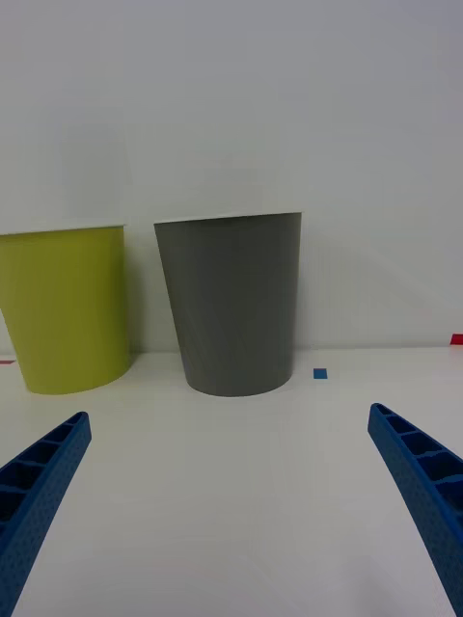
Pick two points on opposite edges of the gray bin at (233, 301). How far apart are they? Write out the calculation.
Actual span ≈ 16.4 cm
Edge pixels: (172, 311), (296, 302)
Span in pixels = sqrt((296 - 172)^2 + (311 - 302)^2) = 124 px
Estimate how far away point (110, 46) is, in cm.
56.3
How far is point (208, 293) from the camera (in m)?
0.452
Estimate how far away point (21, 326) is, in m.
0.509
